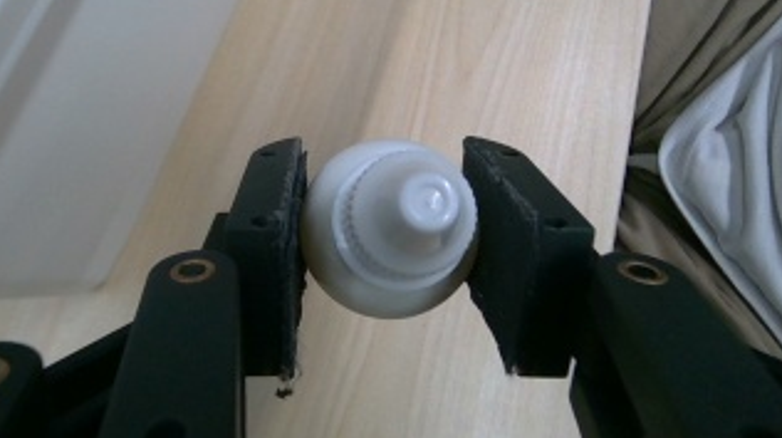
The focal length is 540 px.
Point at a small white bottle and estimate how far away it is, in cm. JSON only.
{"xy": [389, 226], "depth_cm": 8.1}
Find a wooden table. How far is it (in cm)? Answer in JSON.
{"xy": [456, 8], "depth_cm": 23.0}
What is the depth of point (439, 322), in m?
0.197
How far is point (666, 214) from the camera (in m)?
0.304
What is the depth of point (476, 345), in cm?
19.5
